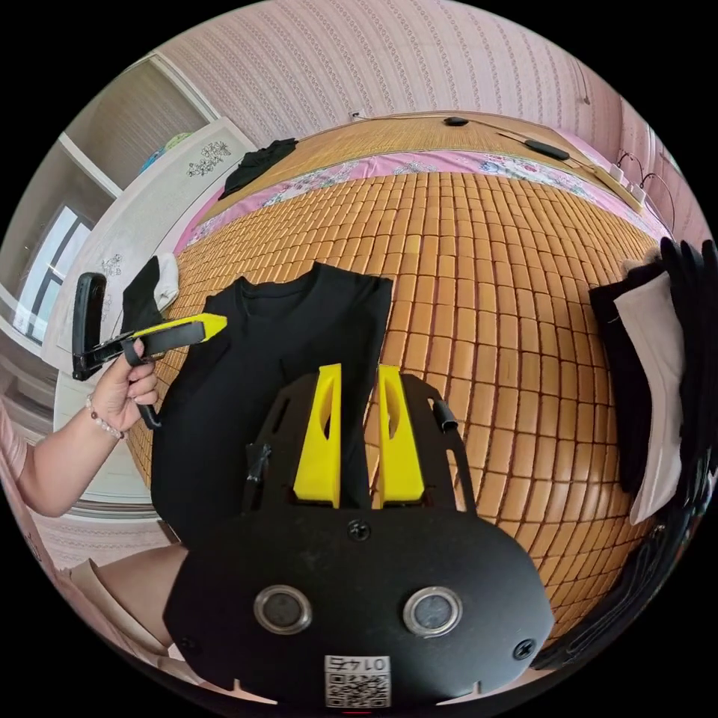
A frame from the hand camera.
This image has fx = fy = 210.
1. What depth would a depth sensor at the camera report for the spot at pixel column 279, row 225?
33.4 centimeters
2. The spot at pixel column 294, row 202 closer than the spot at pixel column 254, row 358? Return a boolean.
False
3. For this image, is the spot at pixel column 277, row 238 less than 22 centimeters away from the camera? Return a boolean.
False
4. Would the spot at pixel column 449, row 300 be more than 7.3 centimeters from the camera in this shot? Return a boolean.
True
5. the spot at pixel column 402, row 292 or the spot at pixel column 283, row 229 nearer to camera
The spot at pixel column 402, row 292
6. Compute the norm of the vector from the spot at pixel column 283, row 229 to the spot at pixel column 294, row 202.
10.8 centimeters
